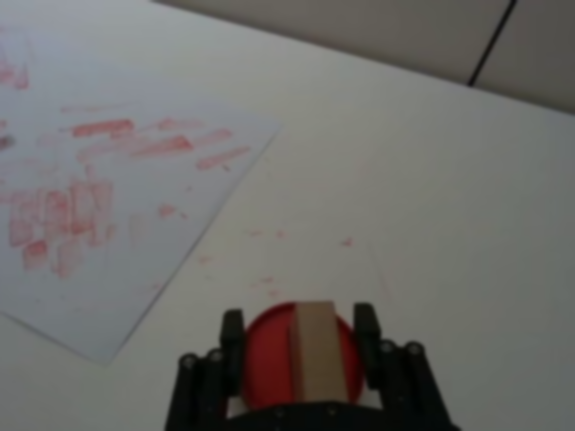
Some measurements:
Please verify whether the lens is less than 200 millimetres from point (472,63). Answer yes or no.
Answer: No
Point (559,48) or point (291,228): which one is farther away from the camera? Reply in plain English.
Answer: Measured from the camera, the farther of point (559,48) and point (291,228) is point (559,48).
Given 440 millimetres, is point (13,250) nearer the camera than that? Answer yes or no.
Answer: Yes
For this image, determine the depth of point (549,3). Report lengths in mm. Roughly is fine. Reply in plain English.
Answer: From where the picture was taken, point (549,3) is about 319 millimetres away.
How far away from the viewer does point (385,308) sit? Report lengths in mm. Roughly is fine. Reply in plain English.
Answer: Judging by eye, point (385,308) is 230 millimetres from the camera.
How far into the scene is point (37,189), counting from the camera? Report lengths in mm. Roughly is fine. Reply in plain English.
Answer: Judging by eye, point (37,189) is 257 millimetres from the camera.
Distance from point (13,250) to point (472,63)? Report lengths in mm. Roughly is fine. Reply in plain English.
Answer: The real-world distance between point (472,63) and point (13,250) is approximately 405 millimetres.
